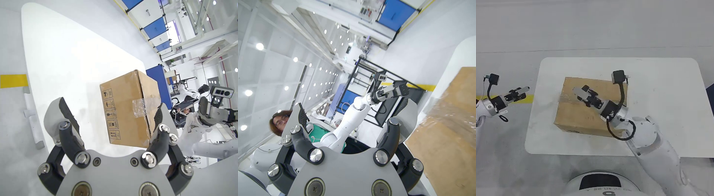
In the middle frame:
how far away is pixel (433, 39) from the camera in this shot
Tell me briefly. 138 cm or so.
How far away from the viewer does pixel (410, 142) sit? Tell me briefly. I'd say 22 cm.
I want to know how far pixel (419, 106) is from the camera. Tell me briefly. Depth: 120 cm.
Guess how far pixel (389, 19) is from the lens. Tell me briefly. Roughly 306 cm.
